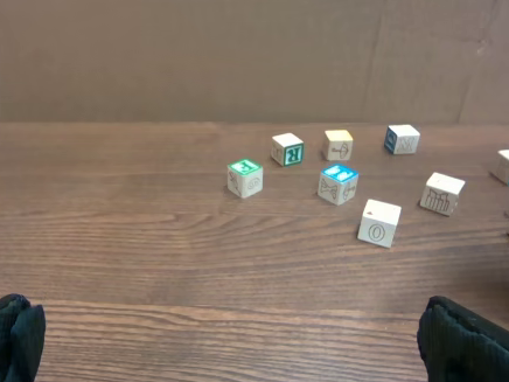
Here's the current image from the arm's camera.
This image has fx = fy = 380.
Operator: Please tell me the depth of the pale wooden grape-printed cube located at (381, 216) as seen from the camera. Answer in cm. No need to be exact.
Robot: 34
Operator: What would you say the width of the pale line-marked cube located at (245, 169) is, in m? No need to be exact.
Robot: 0.04
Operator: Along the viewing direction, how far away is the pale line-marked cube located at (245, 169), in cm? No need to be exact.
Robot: 42
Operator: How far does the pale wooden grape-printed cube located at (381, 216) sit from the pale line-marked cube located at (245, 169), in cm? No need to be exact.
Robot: 15
